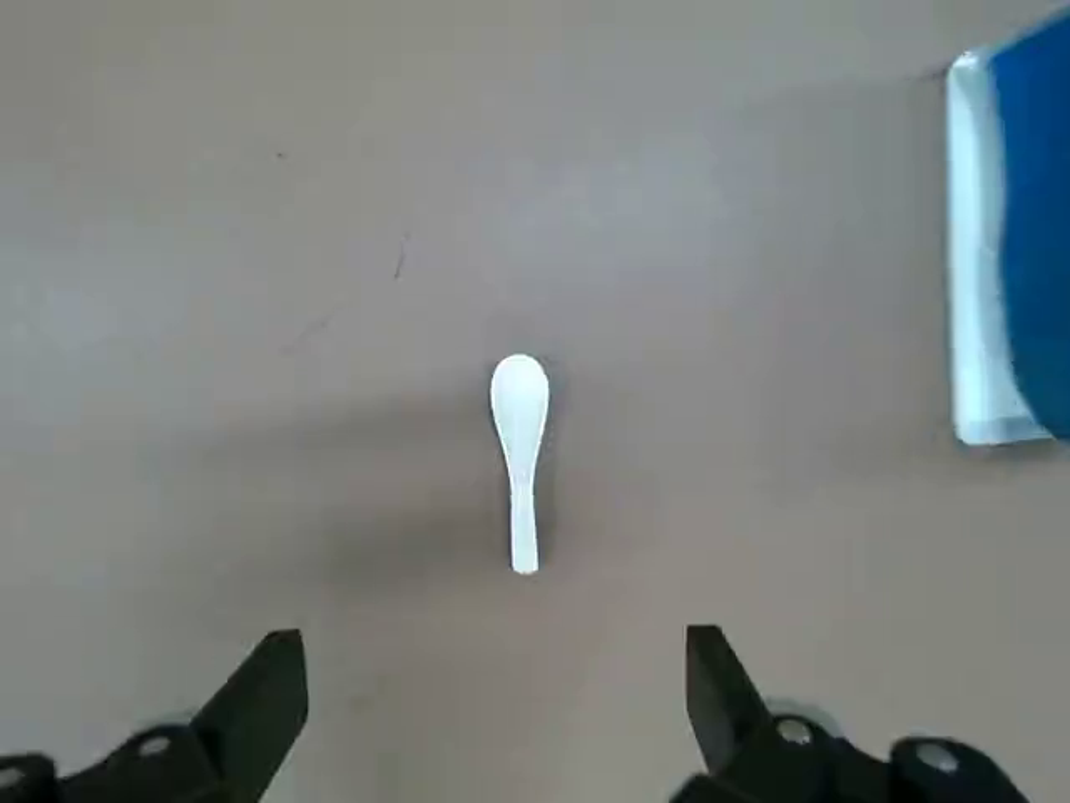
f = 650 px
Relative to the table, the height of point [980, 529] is 0.0 inches.
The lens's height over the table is 15.9 inches.
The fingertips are 10.2 inches off the table.
